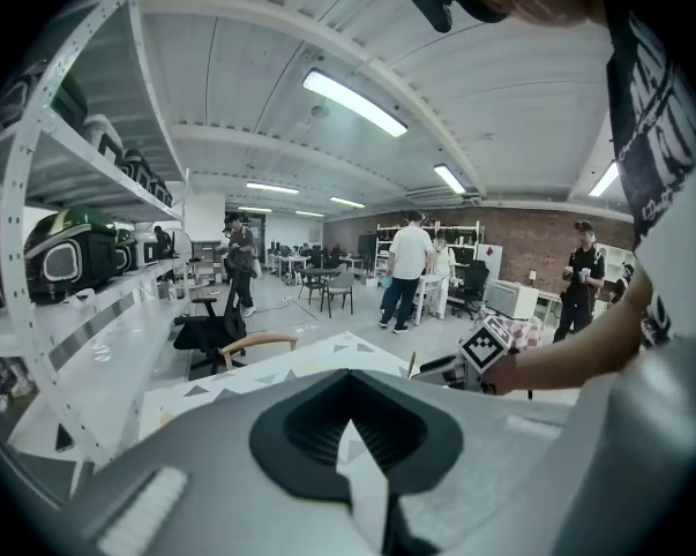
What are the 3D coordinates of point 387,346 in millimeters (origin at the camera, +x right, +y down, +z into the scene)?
(487, 851, 2042)

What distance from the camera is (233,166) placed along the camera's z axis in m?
3.01

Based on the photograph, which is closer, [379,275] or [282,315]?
[282,315]

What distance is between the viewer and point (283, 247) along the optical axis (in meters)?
5.37

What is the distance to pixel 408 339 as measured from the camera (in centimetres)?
220.0

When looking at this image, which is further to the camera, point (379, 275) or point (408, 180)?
point (379, 275)

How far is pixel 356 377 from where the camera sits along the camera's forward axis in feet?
0.31

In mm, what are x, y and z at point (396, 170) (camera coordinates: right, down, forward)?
(1015, -2266, 3265)

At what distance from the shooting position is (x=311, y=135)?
2240 mm

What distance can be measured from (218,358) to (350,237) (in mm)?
4849

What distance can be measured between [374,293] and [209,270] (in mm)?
4600

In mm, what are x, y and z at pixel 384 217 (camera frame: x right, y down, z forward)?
(1104, -1818, 5013)

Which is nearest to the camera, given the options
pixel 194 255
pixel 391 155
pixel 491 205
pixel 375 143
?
pixel 375 143

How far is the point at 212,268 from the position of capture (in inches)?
164.10

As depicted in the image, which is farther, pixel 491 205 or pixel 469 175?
pixel 491 205

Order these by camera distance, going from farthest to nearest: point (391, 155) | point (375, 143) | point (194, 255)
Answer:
point (194, 255) → point (391, 155) → point (375, 143)

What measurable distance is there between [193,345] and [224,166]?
3835 mm

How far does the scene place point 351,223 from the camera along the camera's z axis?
17.897 ft

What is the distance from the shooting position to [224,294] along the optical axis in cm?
341.0

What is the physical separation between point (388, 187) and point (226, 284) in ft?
16.12

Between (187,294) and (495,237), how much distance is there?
218.70 inches

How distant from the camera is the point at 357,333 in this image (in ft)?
7.57

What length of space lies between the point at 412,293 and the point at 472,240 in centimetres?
232.7
